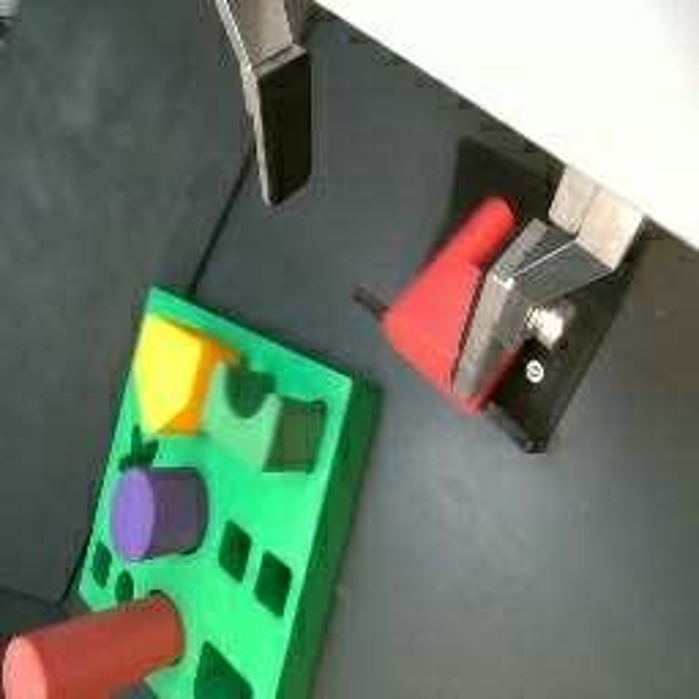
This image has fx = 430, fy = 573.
distance camera to the purple peg seen at (157, 511) - 29.4 centimeters.
the dark floor seen at (410, 522) range from camera - 30.5 centimeters.
distant one of the spot at pixel (268, 506), the spot at pixel (66, 227) - The spot at pixel (66, 227).
the board seen at (318, 561) camera depth - 29.7 centimeters.
the spot at pixel (315, 255) z-depth - 37.4 centimeters.
nearest pick (the spot at pixel (648, 566), the spot at pixel (443, 99)) - The spot at pixel (648, 566).
